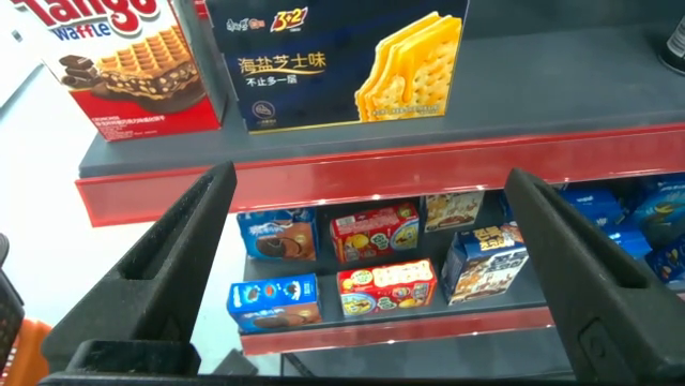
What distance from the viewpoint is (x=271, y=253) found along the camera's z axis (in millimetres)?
592

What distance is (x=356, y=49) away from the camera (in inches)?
8.74

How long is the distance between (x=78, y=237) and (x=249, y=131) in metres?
1.353

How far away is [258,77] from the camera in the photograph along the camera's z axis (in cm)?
23.2

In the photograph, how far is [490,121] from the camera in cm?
26.4

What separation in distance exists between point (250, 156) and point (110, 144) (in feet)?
0.376

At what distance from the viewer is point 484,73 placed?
0.305 meters

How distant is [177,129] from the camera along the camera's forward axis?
0.270 m

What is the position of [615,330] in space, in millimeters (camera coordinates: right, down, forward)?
(57, 29, 74)

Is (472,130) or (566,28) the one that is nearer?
(472,130)

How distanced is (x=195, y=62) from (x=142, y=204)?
0.113 metres

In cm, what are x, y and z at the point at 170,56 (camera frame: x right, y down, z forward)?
(-11.2, -8.8, 22.6)

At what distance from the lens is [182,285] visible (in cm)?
8.7

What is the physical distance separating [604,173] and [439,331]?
15.18 inches

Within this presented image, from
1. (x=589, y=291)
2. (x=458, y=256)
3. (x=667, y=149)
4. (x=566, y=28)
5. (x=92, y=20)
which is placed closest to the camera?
(x=589, y=291)

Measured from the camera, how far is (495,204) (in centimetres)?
61.7

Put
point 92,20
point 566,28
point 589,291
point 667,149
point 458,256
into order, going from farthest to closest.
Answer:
point 458,256 → point 566,28 → point 667,149 → point 92,20 → point 589,291

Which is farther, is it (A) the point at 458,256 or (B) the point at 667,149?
(A) the point at 458,256

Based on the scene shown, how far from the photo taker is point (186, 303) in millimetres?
90

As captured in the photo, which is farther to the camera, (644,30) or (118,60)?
(644,30)

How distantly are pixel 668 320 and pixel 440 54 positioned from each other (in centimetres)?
19.7

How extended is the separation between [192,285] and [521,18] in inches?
16.08

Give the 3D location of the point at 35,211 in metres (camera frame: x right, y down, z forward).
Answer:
(-1.174, 0.069, 1.324)
